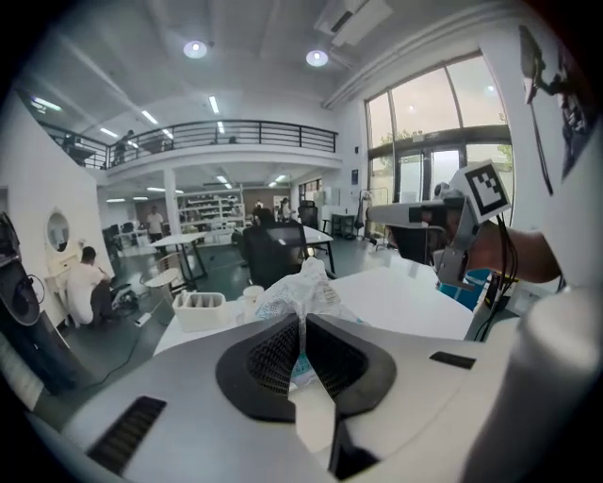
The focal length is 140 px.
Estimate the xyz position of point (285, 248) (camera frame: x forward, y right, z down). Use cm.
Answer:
(105.1, -11.5, 4.6)

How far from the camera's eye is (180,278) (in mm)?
2081

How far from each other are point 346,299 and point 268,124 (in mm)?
4888

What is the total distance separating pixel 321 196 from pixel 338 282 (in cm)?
503.2

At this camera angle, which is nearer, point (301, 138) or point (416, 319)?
point (416, 319)

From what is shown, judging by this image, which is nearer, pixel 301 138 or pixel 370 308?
pixel 370 308

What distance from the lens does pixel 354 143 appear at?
3.671m

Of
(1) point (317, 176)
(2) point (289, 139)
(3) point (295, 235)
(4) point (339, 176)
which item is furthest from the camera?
(1) point (317, 176)

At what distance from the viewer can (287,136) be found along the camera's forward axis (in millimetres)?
3741

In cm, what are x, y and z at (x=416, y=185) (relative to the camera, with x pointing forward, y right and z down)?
(249.3, 256.7, -125.9)

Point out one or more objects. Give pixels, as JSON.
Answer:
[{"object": "packet", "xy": [303, 288]}]

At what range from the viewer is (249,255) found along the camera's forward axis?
3.026 ft

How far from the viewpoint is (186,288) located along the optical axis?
1.859 metres

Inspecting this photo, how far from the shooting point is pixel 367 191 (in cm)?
367.4

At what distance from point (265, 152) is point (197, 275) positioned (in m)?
3.552

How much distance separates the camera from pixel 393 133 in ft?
8.724

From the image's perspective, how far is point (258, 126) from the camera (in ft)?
11.132

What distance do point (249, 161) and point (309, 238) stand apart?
3.359 meters
